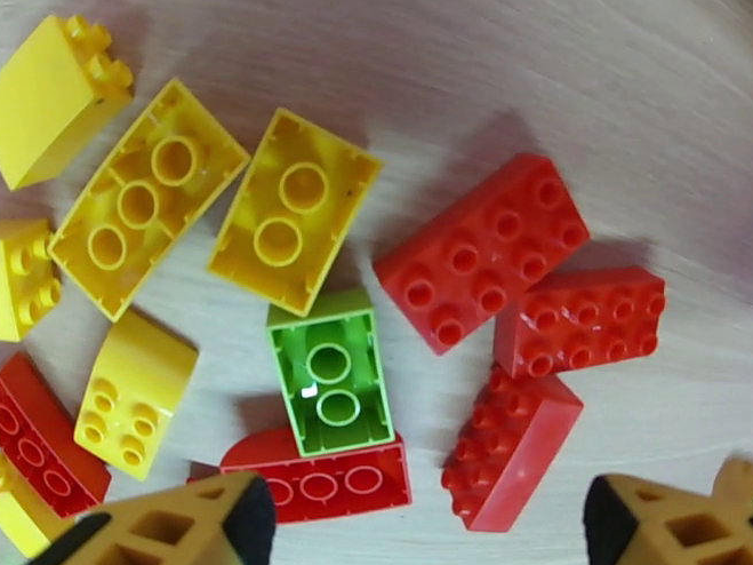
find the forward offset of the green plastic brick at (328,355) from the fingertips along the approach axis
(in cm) ~5.7 cm
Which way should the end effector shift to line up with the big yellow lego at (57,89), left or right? Left
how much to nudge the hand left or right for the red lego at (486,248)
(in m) Right by 0.016 m
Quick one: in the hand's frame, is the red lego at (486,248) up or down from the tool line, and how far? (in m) Up by 0.023 m
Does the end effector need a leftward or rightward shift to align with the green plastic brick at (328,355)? Left
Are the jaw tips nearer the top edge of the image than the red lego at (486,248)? No
